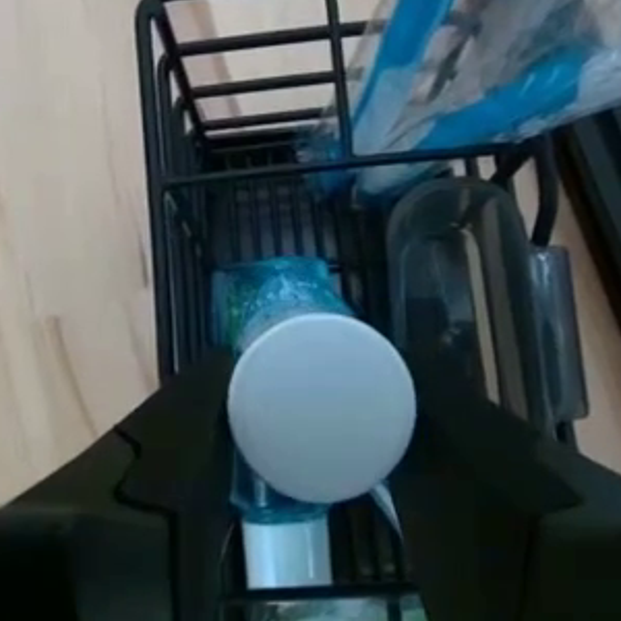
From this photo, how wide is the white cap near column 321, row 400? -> 2.2 centimetres
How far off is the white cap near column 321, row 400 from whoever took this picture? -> 8.0 centimetres
